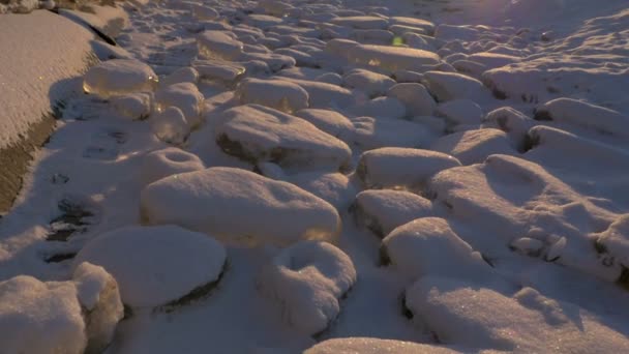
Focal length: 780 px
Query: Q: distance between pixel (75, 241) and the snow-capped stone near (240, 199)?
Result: 0.61 m
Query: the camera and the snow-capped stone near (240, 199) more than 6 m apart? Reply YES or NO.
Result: NO
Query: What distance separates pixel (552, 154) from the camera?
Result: 3.55 m
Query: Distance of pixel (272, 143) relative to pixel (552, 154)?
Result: 1.30 m
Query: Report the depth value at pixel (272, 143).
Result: 3.26 m
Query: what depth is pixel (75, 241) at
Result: 2.77 m
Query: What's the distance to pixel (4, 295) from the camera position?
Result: 2.25 m
